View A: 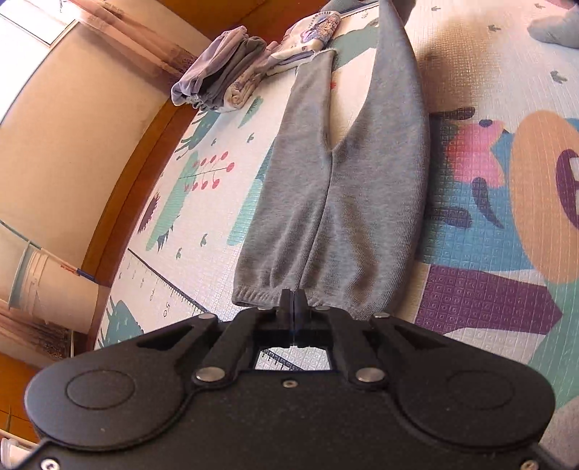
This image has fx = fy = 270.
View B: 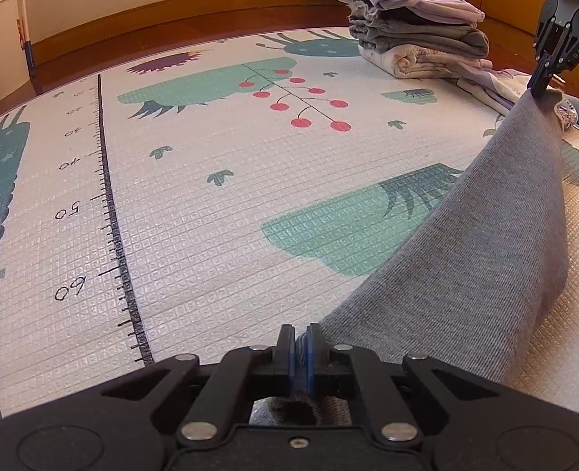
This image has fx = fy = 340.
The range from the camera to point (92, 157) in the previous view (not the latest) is 118.6 centimetres.
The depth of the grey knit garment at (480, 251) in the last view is 18.7 centimetres.
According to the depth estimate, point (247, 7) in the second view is 121.5 centimetres from the camera.
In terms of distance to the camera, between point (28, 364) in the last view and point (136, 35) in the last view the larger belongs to point (136, 35) in the last view.
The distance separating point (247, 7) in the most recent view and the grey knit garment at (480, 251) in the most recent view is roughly 146.2 centimetres.
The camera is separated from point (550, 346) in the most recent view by 17.7 centimetres.
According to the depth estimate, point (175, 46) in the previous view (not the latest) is 123.6 centimetres from the camera.
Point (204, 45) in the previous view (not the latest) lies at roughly 150.5 centimetres from the camera.
